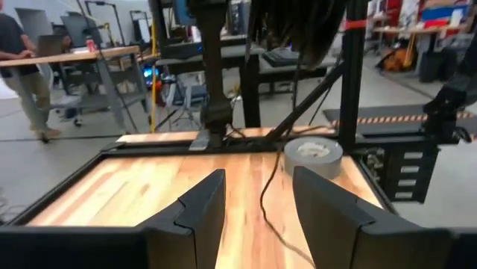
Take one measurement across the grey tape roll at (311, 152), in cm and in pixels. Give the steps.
Real size ≈ 12.4 cm
Edge pixels: (285, 154), (341, 159)
Size in pixels = √((341 - 285)² + (159 - 154)²) = 56 px
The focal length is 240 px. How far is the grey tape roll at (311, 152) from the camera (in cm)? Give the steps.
Distance = focal length × real size / size in pixels = 240 × 12.4 / 56 = 53.1 cm
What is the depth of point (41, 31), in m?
4.173
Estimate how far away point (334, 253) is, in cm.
7.2
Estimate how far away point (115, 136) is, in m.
2.966
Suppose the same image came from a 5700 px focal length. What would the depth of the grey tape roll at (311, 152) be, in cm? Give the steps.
Distance = focal length × real size / size in pixels = 5700 × 12.4 / 56 = 1262.1 cm
